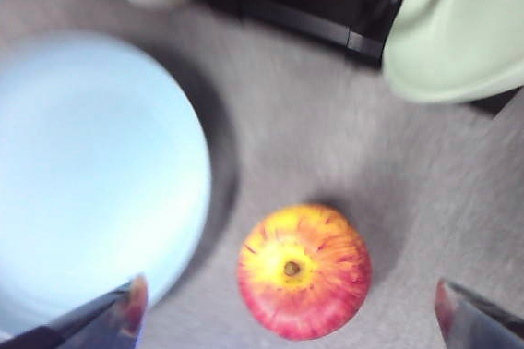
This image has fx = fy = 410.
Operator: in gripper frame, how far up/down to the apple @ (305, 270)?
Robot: Down by 3.0 centimeters
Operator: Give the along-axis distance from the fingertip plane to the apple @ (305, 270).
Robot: 6.5 centimeters
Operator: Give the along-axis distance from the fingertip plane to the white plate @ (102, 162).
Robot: 16.9 centimeters
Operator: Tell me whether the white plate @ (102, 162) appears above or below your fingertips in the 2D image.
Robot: Above
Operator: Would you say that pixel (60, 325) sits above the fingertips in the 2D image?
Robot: No
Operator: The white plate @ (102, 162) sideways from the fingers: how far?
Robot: Left by 13.3 centimeters
